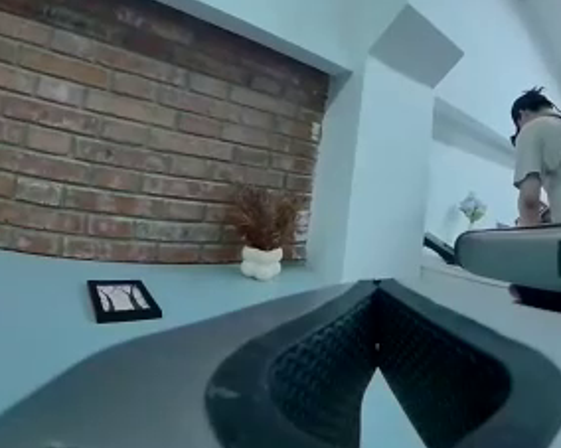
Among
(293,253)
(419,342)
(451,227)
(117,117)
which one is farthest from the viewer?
(451,227)

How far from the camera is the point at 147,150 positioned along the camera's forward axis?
771mm

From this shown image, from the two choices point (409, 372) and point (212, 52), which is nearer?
point (409, 372)

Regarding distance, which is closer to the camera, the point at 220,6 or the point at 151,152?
the point at 220,6

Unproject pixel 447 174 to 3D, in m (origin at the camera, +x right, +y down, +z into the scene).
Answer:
(0.932, -0.246, 1.496)

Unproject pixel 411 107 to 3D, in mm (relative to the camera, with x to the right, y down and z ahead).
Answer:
(477, -422, 967)

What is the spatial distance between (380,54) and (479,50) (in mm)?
1088

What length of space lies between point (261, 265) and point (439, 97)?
1059 mm

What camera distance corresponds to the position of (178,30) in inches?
28.41

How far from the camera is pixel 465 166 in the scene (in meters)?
1.593

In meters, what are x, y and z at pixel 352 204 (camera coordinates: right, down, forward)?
(0.217, -0.056, 0.904)

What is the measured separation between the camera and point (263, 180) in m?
0.954

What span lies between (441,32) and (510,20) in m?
1.788

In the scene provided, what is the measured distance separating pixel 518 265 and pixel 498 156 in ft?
7.706

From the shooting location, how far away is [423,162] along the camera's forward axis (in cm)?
104.6

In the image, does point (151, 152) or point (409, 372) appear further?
point (151, 152)

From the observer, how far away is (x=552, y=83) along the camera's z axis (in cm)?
228.1

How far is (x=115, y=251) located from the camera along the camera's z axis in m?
0.784

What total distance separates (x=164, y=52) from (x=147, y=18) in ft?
0.338

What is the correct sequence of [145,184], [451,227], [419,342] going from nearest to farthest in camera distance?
[419,342]
[145,184]
[451,227]

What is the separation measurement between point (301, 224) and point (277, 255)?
23.7cm

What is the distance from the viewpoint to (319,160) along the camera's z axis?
40.24 inches

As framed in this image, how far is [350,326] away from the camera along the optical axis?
95mm
